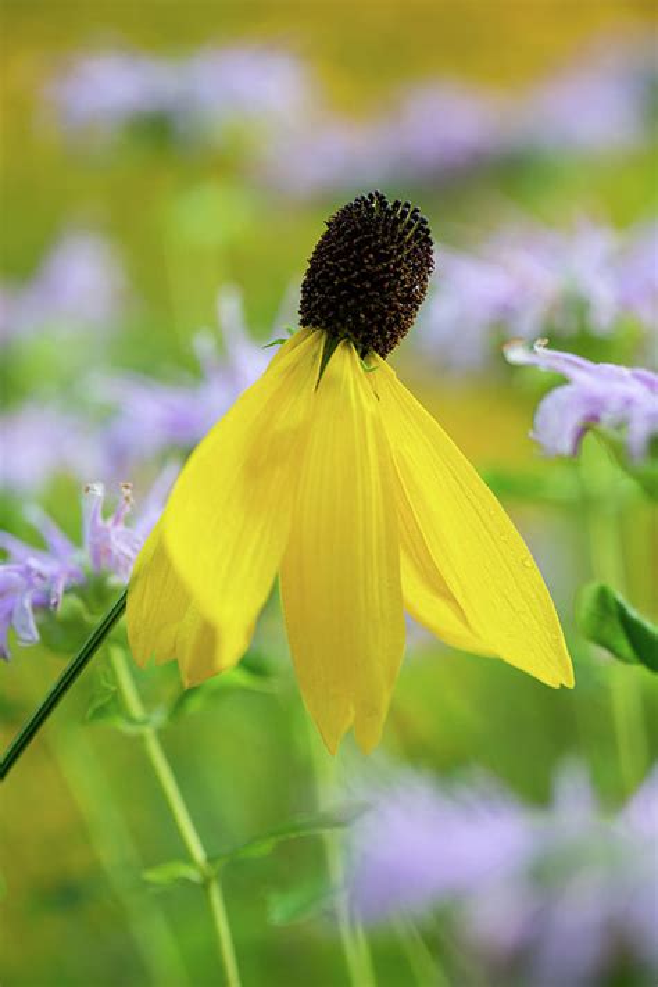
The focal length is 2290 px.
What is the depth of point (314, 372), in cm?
24.3
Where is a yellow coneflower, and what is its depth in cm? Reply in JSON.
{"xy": [340, 508], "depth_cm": 23.5}
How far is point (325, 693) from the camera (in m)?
0.231
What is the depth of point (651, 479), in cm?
27.3
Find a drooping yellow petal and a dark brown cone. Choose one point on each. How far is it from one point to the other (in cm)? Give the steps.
Drooping yellow petal: pixel (344, 561), depth ≈ 23.3 cm
Dark brown cone: pixel (368, 274), depth ≈ 24.9 cm
Offset across the image ≈ 3.1 cm
Depth offset = 24.9 - 23.3 = 1.6 cm
Distance = √(offset across the image² + depth offset²) = √(3.1² + 1.6²) = 3.5 cm
